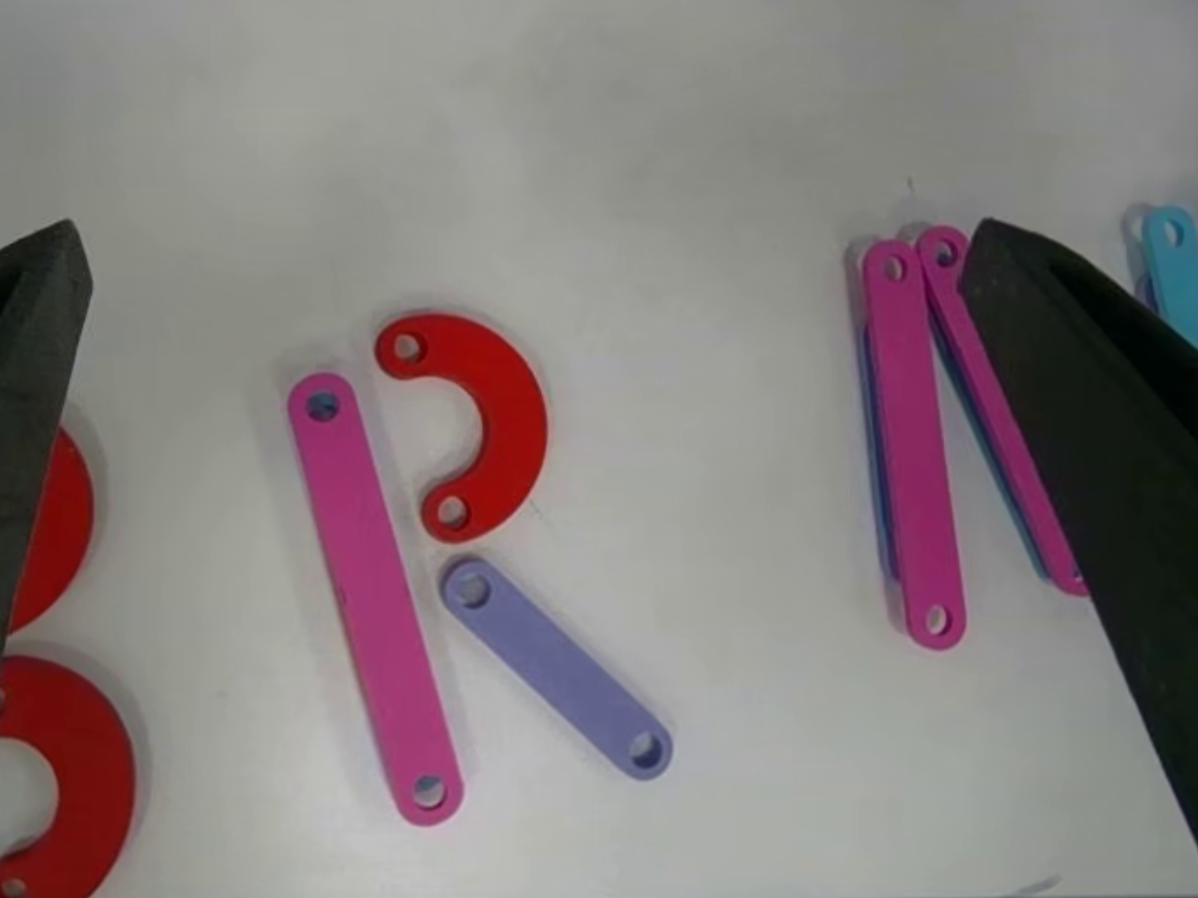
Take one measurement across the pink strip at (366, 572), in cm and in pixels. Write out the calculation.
Physical span ≈ 13.1 cm
Opposite edges: (313, 377), (435, 821)
Apparent span = sqrt((435 - 313)^2 + (821 - 377)^2) = 460 px
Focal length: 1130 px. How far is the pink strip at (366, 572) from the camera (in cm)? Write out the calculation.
Distance = focal length * physical span / apparent span = 1130 * 13.1 / 460 = 32.2 cm
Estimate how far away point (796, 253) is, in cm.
37.0
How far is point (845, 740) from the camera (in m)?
0.35
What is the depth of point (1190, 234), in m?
0.39
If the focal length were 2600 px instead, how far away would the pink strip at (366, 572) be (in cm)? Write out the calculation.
Distance = focal length * physical span / apparent span = 2600 * 13.1 / 460 = 74.0 cm
